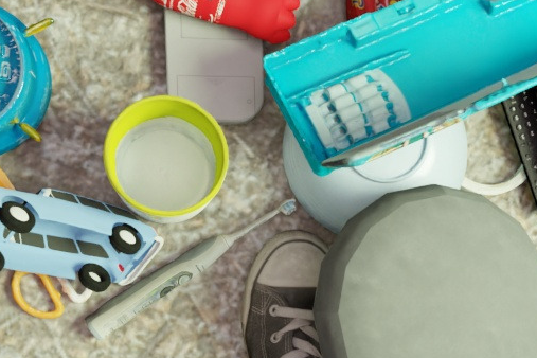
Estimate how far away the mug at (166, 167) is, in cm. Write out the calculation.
Endpoints: (165, 95), (165, 223)
True size ≈ 9.3 cm
Size in pixels = 223 - 95 = 128 px
Focal length ≈ 970 px
Depth = focal length × true size / size in pixels = 970 × 9.3 / 128 = 70.5 cm
